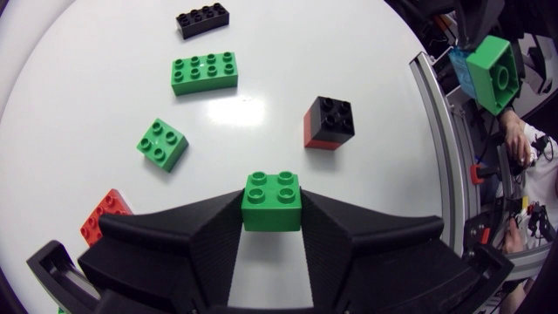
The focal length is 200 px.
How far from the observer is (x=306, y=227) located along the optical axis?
88 mm

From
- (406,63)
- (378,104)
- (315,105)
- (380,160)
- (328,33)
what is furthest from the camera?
(406,63)

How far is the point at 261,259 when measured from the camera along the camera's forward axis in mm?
139

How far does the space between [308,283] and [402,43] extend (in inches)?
16.88

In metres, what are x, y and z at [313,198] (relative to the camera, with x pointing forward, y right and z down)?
(0.087, 0.020, 0.026)

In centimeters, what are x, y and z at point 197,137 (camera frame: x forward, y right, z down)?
(16.6, -6.3, -0.4)

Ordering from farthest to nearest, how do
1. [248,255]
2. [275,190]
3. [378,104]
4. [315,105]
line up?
[378,104] → [315,105] → [248,255] → [275,190]

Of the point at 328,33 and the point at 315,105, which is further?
the point at 328,33

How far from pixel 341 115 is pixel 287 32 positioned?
0.492 feet

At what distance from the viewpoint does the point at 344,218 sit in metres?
0.06

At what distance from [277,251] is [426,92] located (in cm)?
30.7

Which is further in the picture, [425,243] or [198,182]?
[198,182]

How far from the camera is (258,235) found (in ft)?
0.48

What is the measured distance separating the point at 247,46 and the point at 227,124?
103mm

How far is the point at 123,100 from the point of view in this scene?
164mm

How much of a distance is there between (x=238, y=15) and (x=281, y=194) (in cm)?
24.6

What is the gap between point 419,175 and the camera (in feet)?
0.63

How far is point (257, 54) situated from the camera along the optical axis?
0.21 metres

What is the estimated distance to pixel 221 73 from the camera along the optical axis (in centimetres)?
17.0

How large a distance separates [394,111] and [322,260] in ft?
0.74

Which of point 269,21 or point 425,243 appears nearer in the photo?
point 425,243

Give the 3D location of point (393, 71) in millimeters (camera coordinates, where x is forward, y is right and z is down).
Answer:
(249, 192, -109)

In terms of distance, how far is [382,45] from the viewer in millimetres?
270
